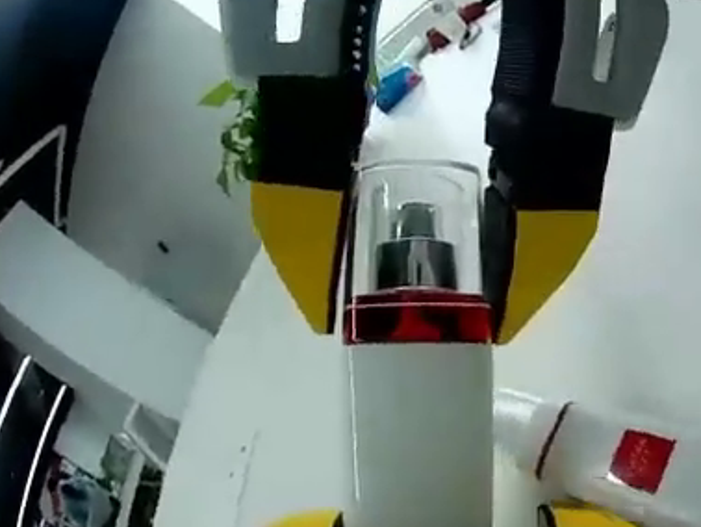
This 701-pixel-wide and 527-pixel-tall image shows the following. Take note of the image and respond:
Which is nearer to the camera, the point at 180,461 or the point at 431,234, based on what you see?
the point at 431,234

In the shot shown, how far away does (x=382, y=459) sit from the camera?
0.267 feet

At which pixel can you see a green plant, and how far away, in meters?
[234,132], 0.749 meters

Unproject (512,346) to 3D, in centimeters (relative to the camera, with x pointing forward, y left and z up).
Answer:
(16.9, -7.5, -3.8)

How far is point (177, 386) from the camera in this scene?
100.24 inches

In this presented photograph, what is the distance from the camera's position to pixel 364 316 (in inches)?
3.65

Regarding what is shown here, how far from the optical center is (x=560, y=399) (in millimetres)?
129

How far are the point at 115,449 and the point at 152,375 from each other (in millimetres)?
1305

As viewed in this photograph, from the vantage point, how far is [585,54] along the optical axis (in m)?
0.063

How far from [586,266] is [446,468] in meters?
0.128

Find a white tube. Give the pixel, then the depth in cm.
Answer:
(679, 475), 6.0 cm

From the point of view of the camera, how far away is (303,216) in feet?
0.279

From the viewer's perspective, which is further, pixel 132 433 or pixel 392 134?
pixel 132 433

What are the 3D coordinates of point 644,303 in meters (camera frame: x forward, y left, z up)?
(0.121, -0.113, -0.012)

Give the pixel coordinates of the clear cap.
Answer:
(416, 234)

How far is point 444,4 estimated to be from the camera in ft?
3.551

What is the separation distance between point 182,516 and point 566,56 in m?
0.685

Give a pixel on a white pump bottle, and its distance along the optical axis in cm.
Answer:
[420,479], 7.8 cm

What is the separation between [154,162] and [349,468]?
318.1 centimetres

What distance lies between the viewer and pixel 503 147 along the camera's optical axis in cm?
8.5

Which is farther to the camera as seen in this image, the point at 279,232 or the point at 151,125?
the point at 151,125
